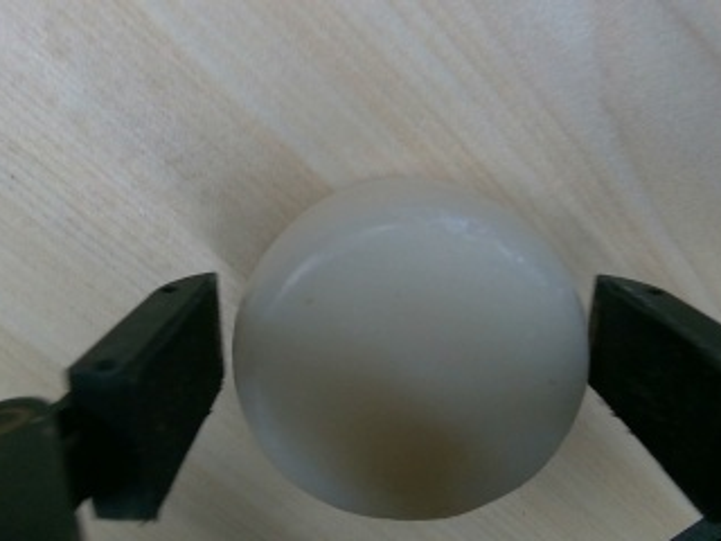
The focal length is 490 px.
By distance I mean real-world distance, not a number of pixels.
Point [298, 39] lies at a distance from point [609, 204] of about 7.7 centimeters.
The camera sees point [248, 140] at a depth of 10.6 centimeters.
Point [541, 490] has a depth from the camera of 14.0 centimeters.
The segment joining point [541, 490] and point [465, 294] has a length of 9.8 centimeters.
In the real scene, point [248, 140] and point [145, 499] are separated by 7.2 centimeters, point to point.
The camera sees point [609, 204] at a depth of 11.1 centimeters.
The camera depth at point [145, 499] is 6.6 centimeters.
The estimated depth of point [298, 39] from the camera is 9.9 centimeters.
